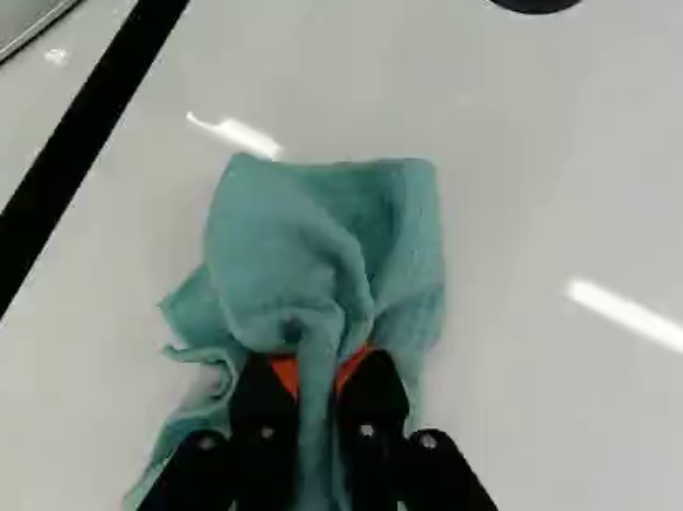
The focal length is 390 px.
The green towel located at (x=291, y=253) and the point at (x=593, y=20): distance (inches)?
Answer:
10.1
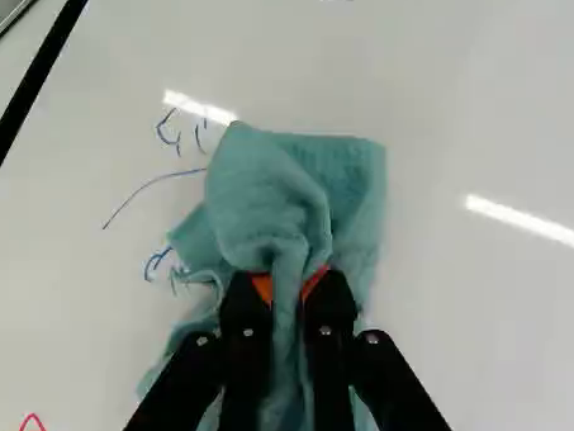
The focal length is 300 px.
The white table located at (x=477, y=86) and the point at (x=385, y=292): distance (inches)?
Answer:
6.9
